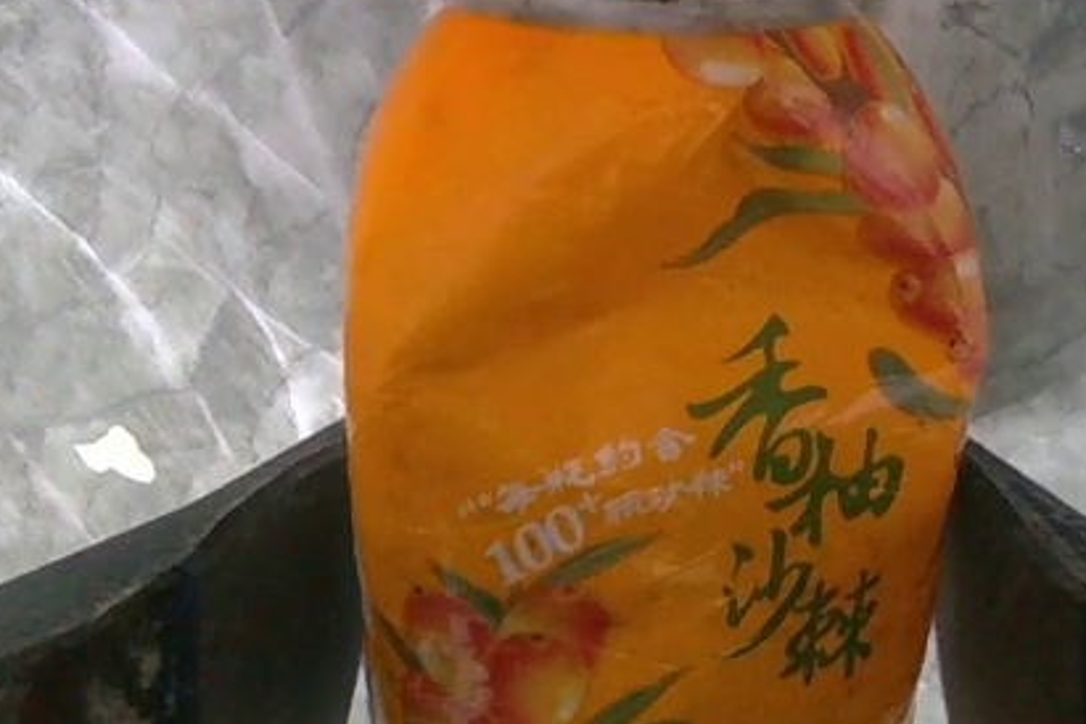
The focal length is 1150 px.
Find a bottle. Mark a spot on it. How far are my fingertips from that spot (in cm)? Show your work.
Where the fingertips would meet: at (650, 442), depth: about 14.9 cm
Bottle: at (664, 342), depth: about 9.6 cm
Forward = object depth - fingertip depth = 9.6 - 14.9 = -5.3 cm
Right of the fingertips: about 0.3 cm
Down from the fingertips: about -1.5 cm
Distance = sqrt(forward^2 + right^2 + down^2) = sqrt((-5.3)^2 + 0.3^2 + (-1.5)^2) = 5.5 cm
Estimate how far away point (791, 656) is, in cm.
10.7
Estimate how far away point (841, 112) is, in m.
0.096
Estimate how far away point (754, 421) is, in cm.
10.0
